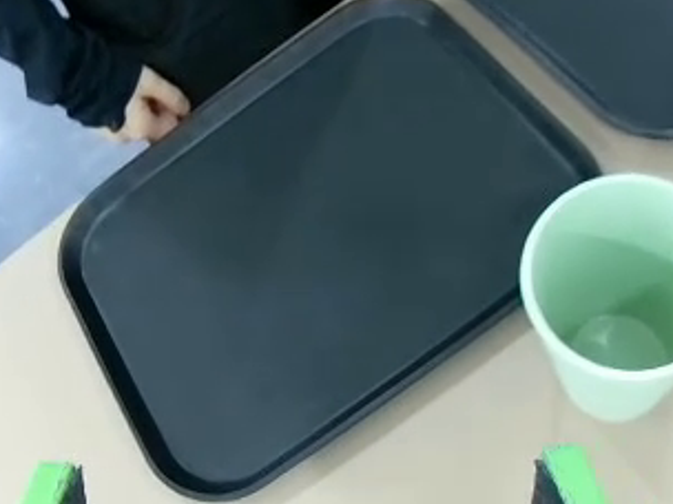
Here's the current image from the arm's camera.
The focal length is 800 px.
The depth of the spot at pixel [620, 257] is three hundred eighty millimetres.
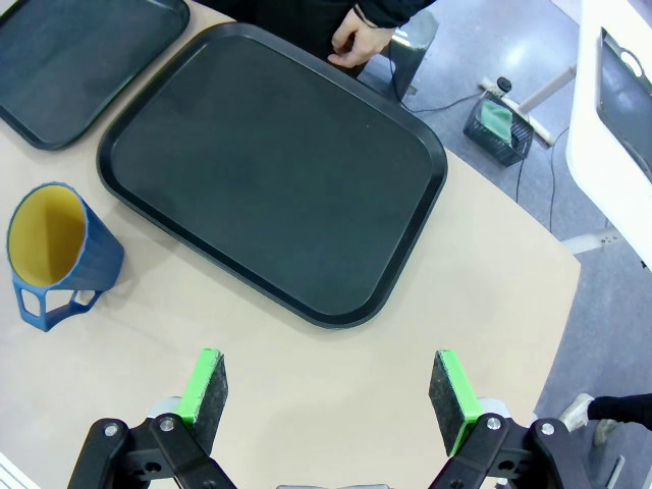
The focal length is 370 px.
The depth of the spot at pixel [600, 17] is six hundred fifty-six millimetres.
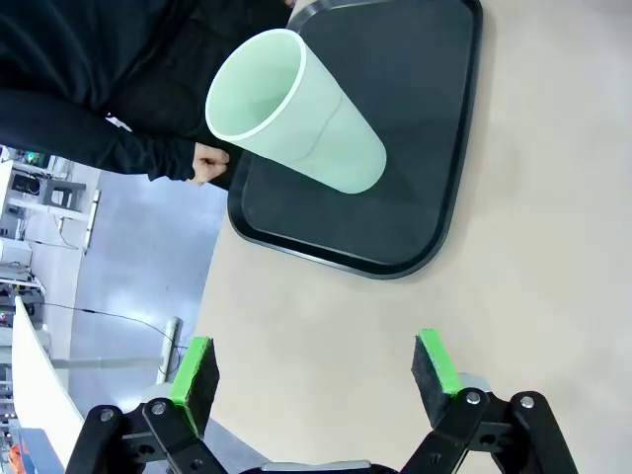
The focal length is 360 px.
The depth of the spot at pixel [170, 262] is one thousand eight hundred fifty-seven millimetres.
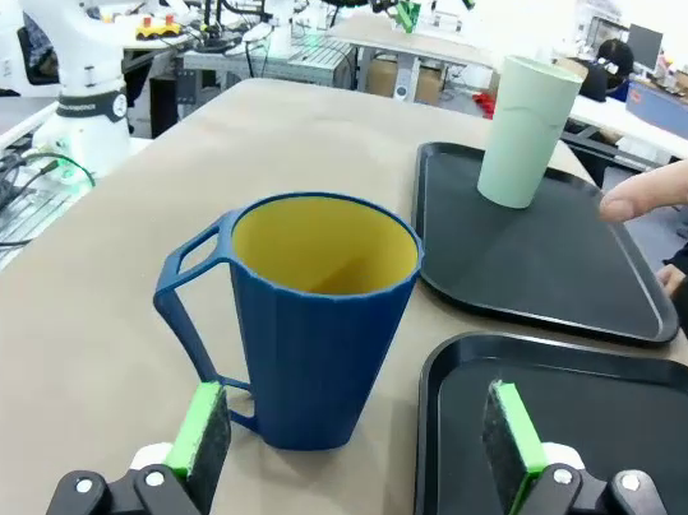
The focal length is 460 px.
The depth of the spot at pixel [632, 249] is four hundred forty-seven millimetres.
